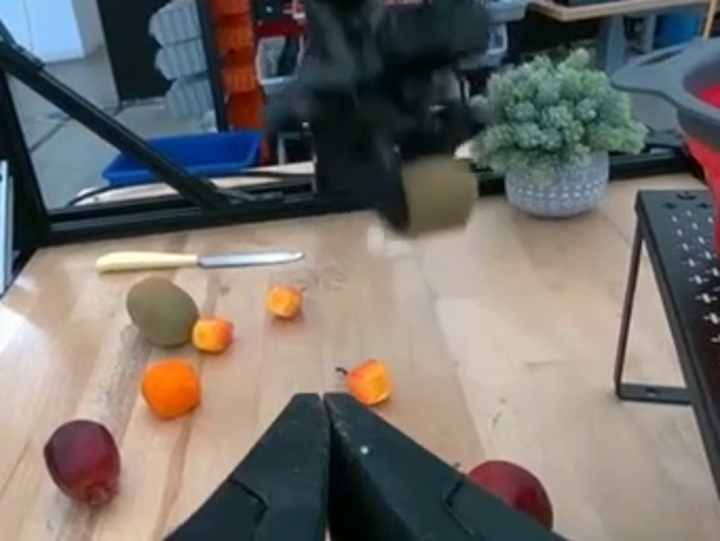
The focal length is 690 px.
- foreground pick, the spot at 89,197 vs the spot at 370,417: the spot at 370,417
- closer to viewer the spot at 26,9 vs the spot at 419,218: the spot at 419,218
- sensor-to-spot at 248,123 distance: 282.1 cm
